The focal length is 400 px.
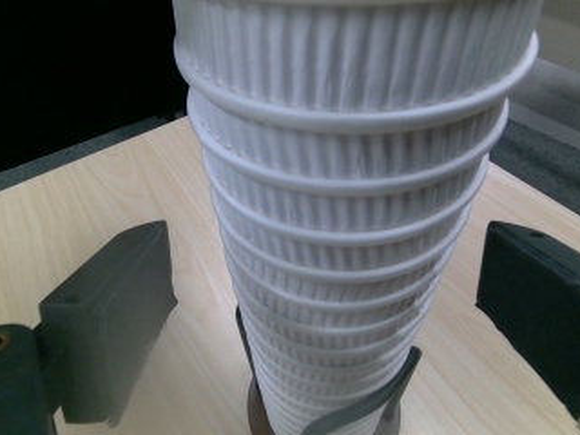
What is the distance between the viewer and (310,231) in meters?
0.090

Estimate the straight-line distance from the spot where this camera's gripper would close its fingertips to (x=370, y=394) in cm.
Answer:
9.0

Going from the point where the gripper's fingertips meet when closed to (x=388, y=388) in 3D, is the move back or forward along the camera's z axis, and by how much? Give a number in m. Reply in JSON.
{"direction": "forward", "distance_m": 0.055}

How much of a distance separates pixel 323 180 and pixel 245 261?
0.042 metres

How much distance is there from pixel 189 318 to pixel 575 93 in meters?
1.694

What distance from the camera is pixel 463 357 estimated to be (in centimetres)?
30.4

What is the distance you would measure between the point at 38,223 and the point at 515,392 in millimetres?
471

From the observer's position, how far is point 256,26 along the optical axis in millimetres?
62

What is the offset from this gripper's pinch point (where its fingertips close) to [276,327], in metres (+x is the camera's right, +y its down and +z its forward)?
(-0.013, 0.030, 0.017)

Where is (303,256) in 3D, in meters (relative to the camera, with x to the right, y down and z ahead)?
(0.003, 0.010, 0.097)

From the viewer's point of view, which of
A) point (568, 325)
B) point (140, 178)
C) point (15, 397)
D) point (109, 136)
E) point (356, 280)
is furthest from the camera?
point (109, 136)

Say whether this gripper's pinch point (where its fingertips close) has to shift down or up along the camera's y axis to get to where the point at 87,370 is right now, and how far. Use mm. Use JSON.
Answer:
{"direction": "down", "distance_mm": 19}

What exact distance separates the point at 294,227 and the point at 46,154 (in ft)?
4.562

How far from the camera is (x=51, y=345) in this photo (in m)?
0.064

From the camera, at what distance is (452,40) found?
6.2cm

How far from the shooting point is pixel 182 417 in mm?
284

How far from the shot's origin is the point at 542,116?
1567 millimetres

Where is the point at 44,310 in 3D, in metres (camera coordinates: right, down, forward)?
(-0.040, 0.015, 0.063)

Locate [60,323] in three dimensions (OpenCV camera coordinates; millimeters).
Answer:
(-37, 17, 63)

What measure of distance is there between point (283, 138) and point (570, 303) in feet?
0.197

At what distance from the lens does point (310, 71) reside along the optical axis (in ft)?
0.213

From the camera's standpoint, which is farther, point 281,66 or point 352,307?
point 352,307

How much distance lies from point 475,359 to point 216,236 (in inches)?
9.93

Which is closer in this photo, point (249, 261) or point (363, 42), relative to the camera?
point (363, 42)

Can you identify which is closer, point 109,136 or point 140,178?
point 140,178

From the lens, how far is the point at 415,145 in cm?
7.5

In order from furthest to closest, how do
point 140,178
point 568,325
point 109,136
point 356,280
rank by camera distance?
point 109,136
point 140,178
point 356,280
point 568,325
